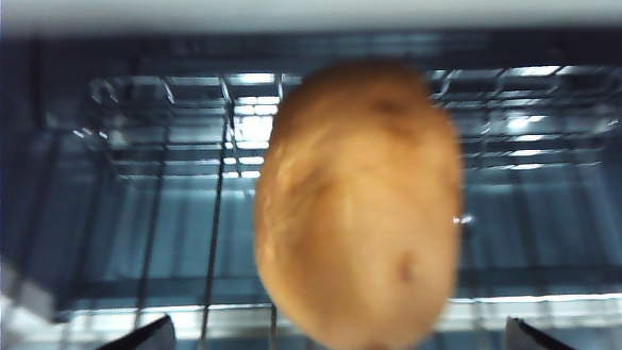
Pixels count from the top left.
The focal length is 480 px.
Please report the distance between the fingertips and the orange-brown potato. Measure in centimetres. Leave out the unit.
3.6

